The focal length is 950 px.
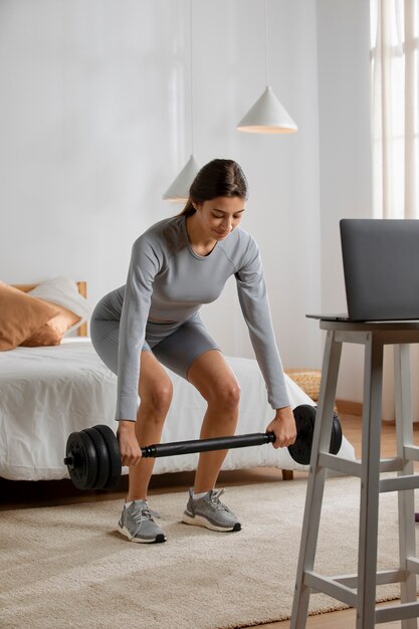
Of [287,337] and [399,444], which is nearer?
[399,444]

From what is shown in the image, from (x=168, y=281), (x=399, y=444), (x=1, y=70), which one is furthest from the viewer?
(x=1, y=70)

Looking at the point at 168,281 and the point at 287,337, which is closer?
the point at 168,281

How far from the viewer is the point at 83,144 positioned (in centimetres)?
589

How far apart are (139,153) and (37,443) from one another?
2.94m

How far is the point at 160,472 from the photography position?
148 inches

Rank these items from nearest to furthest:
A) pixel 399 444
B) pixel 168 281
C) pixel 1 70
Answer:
pixel 399 444 < pixel 168 281 < pixel 1 70

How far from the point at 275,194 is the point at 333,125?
604mm

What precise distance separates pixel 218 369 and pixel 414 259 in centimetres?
135

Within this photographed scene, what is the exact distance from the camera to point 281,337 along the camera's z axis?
654 centimetres

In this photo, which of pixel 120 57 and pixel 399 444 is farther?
pixel 120 57

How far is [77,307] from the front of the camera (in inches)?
212

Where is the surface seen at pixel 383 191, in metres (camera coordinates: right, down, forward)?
(1.07, -0.76, 5.83)

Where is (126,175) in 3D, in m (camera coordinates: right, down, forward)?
(-0.53, -0.88, 6.02)

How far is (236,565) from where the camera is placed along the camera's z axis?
9.09 ft

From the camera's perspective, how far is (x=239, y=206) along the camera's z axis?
109 inches

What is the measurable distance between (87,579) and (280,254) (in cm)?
412

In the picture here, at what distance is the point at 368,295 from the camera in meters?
1.85

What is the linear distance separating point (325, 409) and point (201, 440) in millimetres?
713

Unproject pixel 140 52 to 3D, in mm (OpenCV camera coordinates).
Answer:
(-443, -1671, 6059)

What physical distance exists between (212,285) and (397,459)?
110 cm

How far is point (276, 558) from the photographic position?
284 centimetres

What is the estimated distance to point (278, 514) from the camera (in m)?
3.42
